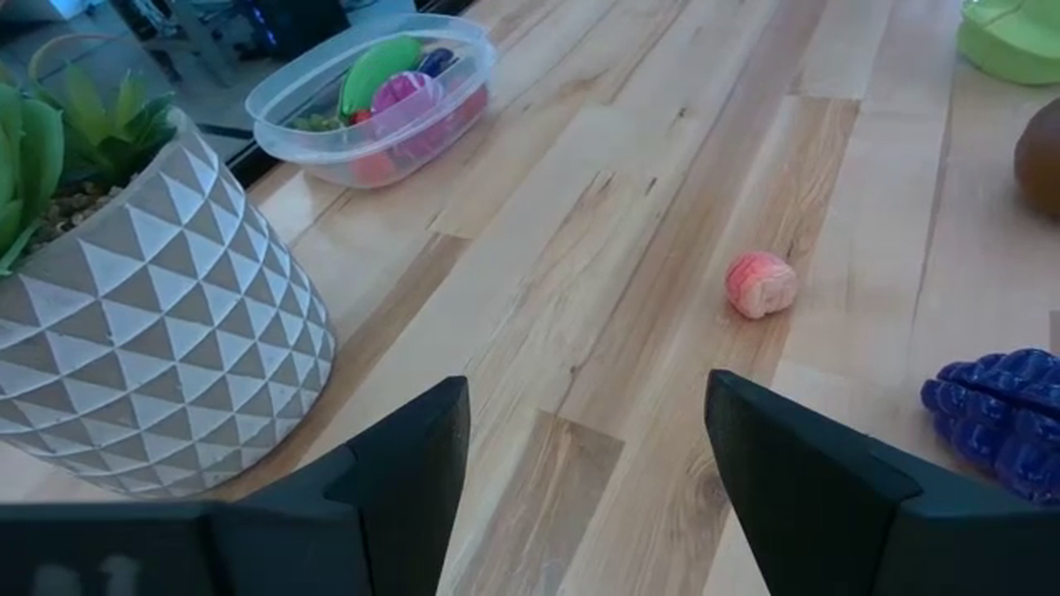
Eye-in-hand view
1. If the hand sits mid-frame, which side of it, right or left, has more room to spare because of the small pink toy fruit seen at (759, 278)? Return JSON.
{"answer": "left"}
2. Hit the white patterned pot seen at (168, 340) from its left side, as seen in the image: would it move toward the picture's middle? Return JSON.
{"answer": "yes"}
